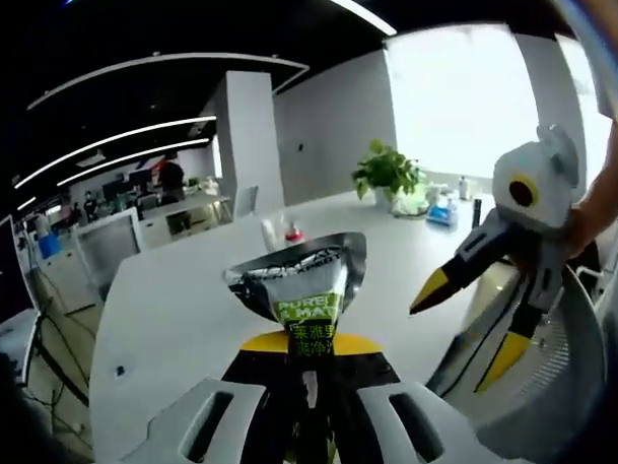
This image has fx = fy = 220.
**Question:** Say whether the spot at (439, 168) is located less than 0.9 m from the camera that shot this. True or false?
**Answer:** false

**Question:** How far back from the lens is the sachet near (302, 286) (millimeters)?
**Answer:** 106 mm

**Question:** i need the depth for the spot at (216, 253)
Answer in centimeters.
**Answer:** 76.6 cm

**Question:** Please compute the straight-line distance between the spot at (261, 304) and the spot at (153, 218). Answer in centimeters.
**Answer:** 243.0 cm

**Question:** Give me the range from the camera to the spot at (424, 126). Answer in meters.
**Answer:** 2.008 m

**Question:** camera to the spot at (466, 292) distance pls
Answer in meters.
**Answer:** 0.375 m

